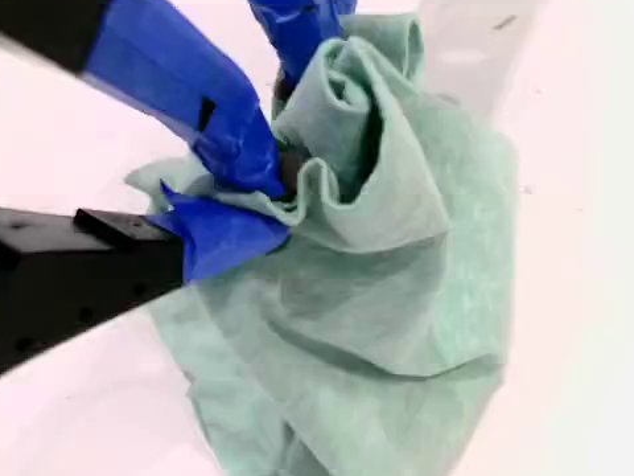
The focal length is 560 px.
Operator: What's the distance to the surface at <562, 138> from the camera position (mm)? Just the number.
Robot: 211
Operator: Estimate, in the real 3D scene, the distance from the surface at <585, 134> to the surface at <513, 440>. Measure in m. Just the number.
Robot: 0.122
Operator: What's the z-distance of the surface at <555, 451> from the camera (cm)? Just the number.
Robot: 17.0
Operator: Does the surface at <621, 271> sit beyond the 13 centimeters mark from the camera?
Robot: yes
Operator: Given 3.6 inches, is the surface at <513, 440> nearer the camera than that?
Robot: no
